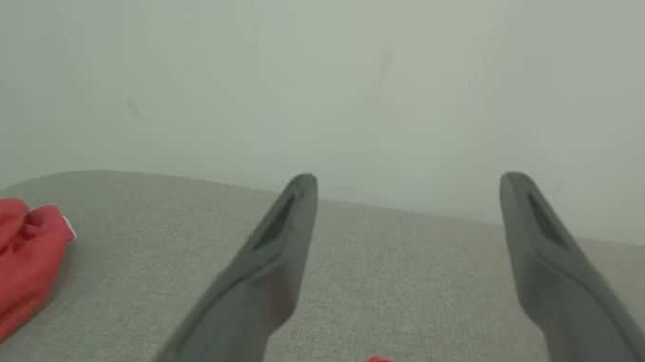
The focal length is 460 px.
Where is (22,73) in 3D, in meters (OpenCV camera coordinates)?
(-0.399, -0.146, 0.676)

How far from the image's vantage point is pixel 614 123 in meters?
0.563

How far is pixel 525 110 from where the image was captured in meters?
0.579

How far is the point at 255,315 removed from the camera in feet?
0.256

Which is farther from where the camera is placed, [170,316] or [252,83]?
[252,83]

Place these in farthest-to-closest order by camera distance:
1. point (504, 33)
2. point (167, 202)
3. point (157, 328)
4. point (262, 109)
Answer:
point (262, 109) → point (504, 33) → point (167, 202) → point (157, 328)

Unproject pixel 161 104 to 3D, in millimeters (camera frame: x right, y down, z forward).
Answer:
(-214, -105, 660)

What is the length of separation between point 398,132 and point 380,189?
8.9cm

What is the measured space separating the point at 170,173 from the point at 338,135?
24.9 cm

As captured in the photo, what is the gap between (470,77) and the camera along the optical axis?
1.897ft

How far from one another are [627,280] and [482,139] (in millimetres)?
277

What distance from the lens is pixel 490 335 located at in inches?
11.80

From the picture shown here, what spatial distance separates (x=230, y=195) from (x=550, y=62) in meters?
0.428

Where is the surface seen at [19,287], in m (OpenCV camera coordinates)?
(-0.178, 0.063, 0.300)

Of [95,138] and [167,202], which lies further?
[95,138]

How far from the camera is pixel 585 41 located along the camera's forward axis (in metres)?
0.536

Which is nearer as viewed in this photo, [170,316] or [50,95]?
[170,316]

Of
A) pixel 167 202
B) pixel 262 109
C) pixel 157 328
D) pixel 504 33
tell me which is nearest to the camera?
pixel 157 328

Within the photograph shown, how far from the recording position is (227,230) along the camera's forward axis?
16.47 inches

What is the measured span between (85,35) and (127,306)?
1.503ft

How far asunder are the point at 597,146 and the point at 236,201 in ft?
1.568

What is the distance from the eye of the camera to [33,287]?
30.9 centimetres

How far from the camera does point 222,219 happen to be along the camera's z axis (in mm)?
439
